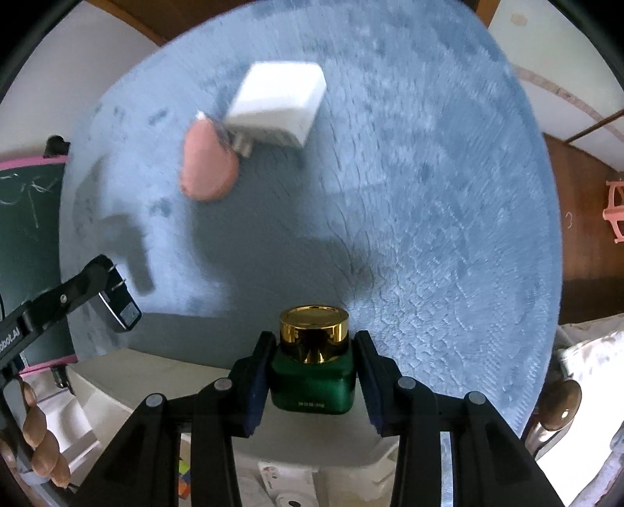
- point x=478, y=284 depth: 13.1 cm.
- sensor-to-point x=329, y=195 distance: 14.5 cm.
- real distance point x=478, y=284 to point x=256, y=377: 14.1 cm.
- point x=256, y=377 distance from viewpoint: 8.4 cm.
